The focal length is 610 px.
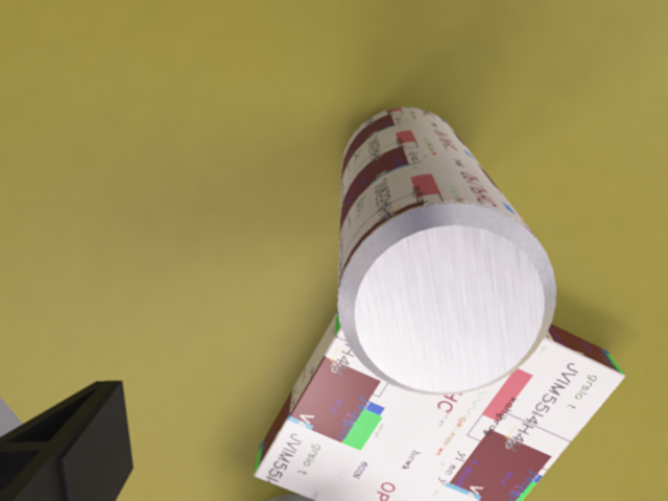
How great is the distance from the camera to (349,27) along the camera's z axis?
24.8 centimetres

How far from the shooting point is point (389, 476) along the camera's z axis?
0.308 metres

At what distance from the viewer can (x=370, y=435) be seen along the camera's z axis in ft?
0.979

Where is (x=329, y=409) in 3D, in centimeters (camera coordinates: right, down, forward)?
(-0.2, 7.6, 29.3)

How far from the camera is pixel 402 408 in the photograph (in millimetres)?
292

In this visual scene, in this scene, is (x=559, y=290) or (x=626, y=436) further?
(x=626, y=436)

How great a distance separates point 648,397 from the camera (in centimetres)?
31.4

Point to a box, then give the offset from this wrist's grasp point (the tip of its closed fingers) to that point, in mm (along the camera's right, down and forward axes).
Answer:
[428,436], offset (33, 60, 187)

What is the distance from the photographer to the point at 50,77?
258 mm

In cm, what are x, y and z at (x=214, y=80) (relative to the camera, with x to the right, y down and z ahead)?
(-5.0, -7.1, 25.7)

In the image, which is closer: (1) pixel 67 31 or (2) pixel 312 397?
(1) pixel 67 31

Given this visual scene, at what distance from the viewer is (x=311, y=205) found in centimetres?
27.7

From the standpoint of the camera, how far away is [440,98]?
0.846ft

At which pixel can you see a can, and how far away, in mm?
(434, 261), 141 mm

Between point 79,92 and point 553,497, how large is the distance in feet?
1.045

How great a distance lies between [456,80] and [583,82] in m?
0.053

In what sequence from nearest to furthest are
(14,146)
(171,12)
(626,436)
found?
1. (171,12)
2. (14,146)
3. (626,436)

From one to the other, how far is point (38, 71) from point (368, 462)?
0.235 m

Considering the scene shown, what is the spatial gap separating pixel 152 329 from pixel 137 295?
19mm
